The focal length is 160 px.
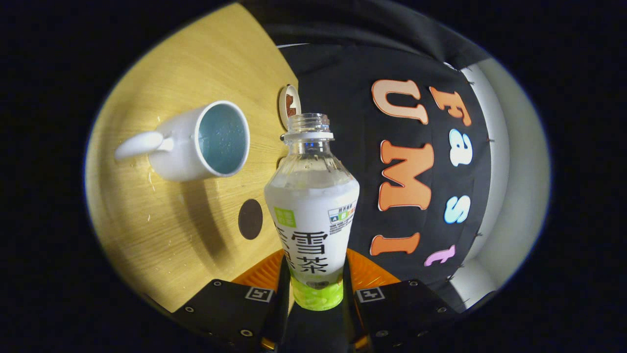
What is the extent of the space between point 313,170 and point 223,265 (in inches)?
11.52

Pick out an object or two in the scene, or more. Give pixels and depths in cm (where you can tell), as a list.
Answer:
- bottle (312, 206): 7.6 cm
- light wood-grain table (161, 235)
- white cup (196, 142)
- dark brown round coaster (250, 218): 36.0 cm

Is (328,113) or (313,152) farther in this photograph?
(328,113)

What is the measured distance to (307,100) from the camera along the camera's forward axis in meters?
0.746

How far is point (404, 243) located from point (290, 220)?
2.969ft

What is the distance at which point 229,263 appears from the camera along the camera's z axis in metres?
0.248

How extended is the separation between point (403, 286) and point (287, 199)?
0.088m

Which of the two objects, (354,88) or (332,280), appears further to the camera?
(354,88)

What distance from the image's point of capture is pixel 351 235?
766 millimetres

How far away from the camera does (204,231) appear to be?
207mm

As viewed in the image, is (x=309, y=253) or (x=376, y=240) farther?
(x=376, y=240)

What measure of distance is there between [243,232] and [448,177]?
0.993 meters

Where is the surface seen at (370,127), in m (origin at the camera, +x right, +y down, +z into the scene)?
(0.256, -0.309, 0.713)

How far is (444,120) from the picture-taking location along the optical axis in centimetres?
66.7

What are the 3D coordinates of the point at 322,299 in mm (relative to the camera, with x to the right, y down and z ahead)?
(4, 132, 119)

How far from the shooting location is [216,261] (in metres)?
0.213

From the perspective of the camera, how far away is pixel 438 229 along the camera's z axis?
72.3cm

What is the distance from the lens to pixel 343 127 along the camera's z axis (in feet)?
2.390
